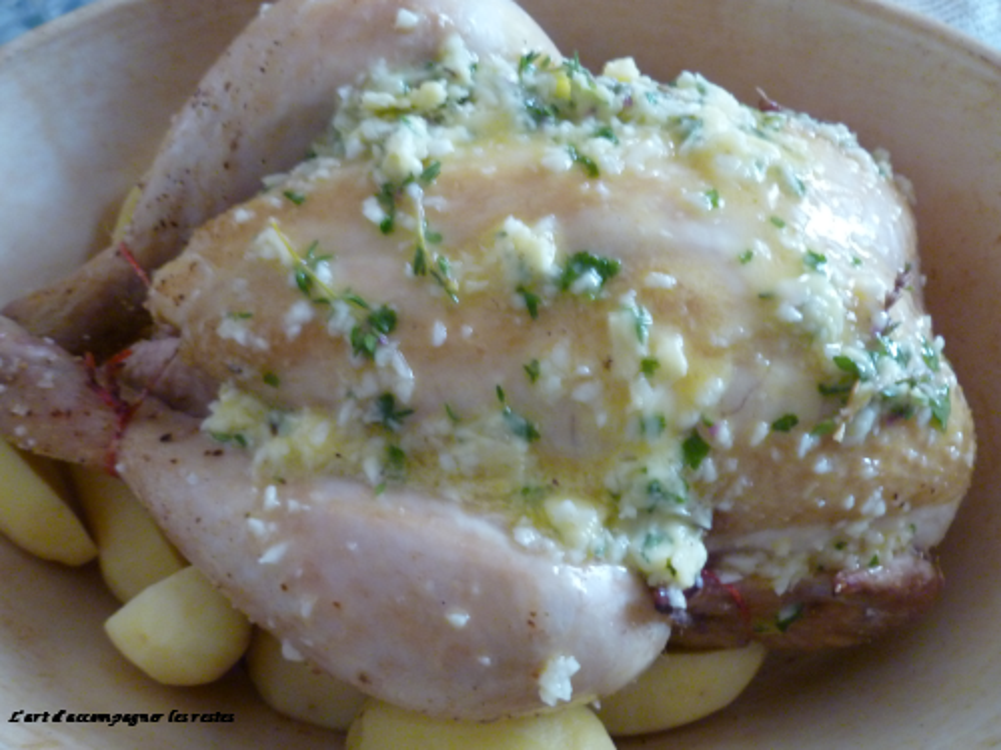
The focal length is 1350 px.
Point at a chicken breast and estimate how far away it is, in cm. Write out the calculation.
Position in the image: (595, 329)
Edge pixels: (163, 275), (955, 389)
Span in the image = √((955 - 163)² + (389 - 275)²) = 800 px
Real span ≈ 17.2 cm
Distance = focal length · real span / span in the image = 1350 · 17.2 / 800 = 29.0 cm
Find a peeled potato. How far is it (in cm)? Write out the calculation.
Position in the image: (681, 691)
Edge pixels: (603, 721), (763, 657)
Span in the image = √((763 - 603)² + (721 - 657)²) = 172 px
Real span ≈ 4.1 cm
Distance = focal length · real span / span in the image = 1350 · 4.1 / 172 = 32.2 cm
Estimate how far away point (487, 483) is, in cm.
28.8
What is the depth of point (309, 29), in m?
0.326
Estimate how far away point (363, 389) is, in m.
0.290
